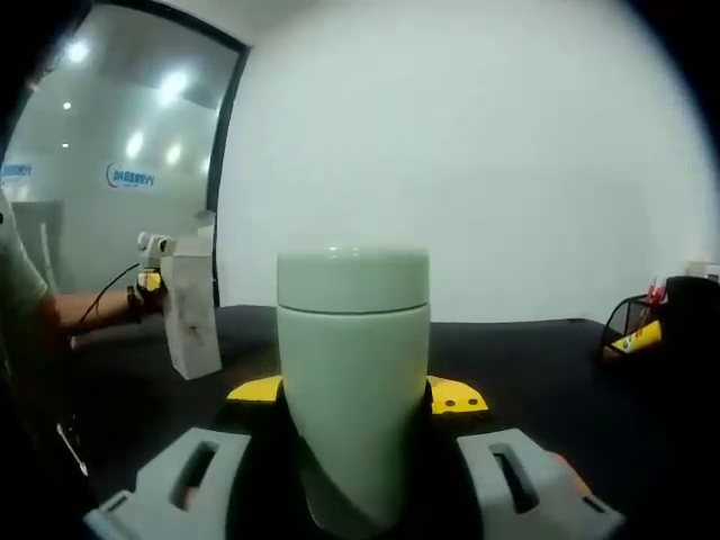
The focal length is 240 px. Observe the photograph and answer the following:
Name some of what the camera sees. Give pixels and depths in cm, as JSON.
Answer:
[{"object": "box", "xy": [191, 311], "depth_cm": 25.8}, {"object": "pale green cup", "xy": [354, 383], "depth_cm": 6.7}]

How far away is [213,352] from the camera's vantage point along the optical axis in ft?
0.931

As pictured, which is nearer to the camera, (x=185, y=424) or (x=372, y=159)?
(x=185, y=424)

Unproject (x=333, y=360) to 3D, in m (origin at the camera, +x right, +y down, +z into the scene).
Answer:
(-0.007, 0.027, 0.068)

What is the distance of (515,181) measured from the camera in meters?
0.475

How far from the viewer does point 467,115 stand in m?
0.509

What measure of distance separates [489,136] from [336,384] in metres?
0.679

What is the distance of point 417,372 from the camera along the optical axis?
0.253 ft

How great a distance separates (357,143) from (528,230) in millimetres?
540

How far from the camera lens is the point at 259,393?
0.082 m

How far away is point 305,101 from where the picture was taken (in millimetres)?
723

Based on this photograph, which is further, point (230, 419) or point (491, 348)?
point (491, 348)

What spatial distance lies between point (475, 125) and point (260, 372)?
744 mm

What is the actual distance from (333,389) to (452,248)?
555 mm

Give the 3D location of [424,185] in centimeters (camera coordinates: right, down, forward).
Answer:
(17.4, -22.1, 57.9)

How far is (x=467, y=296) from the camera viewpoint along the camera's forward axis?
547mm

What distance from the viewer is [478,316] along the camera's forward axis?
1.754 feet

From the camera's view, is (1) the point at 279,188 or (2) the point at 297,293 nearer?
(2) the point at 297,293
